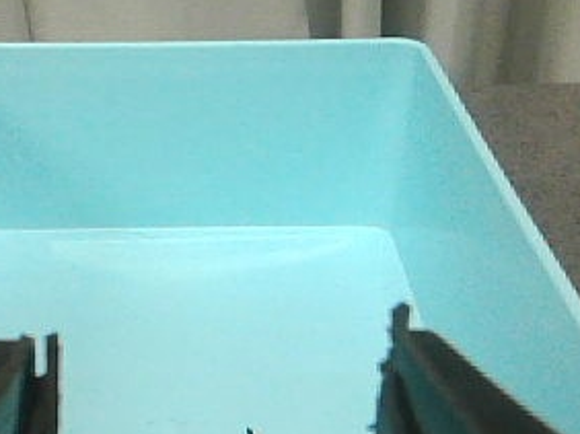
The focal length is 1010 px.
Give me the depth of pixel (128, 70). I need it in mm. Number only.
468
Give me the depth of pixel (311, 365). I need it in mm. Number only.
425
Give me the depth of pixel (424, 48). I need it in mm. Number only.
467
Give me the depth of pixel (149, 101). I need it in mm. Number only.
477
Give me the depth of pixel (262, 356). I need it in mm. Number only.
428
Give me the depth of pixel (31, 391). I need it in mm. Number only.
110
